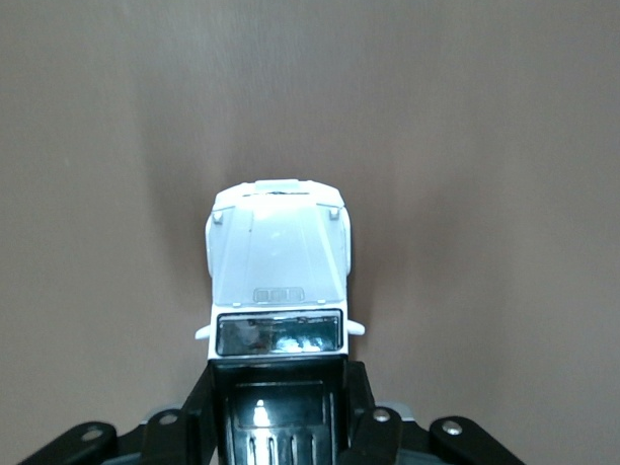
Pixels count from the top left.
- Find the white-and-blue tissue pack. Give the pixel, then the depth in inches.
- not in frame
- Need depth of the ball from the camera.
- can't see any ball
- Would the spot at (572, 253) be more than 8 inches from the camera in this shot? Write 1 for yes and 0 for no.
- 0
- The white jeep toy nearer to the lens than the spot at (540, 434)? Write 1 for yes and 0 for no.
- 1
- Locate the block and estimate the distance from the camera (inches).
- not visible
